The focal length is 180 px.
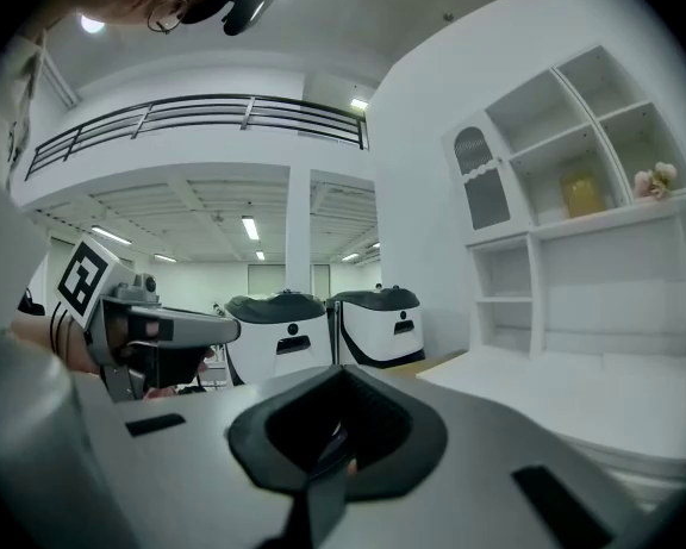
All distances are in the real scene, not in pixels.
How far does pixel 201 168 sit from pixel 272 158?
746 millimetres

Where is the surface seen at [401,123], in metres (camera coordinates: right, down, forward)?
(0.594, -1.527, 1.466)

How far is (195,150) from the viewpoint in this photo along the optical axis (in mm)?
1299

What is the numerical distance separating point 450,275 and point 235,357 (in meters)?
1.34

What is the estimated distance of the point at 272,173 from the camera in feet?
5.66

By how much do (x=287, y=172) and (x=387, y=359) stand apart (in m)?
1.96

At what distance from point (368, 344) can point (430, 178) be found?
4.252 ft

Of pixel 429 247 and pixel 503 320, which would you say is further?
pixel 429 247

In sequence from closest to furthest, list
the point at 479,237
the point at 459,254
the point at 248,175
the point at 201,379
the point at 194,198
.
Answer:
the point at 479,237, the point at 459,254, the point at 201,379, the point at 248,175, the point at 194,198

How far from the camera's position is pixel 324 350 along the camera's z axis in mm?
878

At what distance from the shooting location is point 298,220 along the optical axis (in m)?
1.66

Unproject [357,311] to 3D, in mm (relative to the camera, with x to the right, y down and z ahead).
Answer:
(89, 219, 1051)

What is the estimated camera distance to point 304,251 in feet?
5.40

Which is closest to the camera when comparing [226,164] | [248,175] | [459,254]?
[459,254]

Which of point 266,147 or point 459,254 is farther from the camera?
point 266,147

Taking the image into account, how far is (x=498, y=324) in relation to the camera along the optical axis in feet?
2.55

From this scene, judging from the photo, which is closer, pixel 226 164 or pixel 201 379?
pixel 201 379

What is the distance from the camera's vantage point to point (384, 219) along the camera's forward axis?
1.86 metres

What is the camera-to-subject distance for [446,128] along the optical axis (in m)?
1.01

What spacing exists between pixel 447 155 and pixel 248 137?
1.91 meters

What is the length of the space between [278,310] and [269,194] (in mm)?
2479

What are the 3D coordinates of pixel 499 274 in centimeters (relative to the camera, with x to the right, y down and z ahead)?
(83.2, -0.5, 78.2)

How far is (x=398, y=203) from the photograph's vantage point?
162.9cm
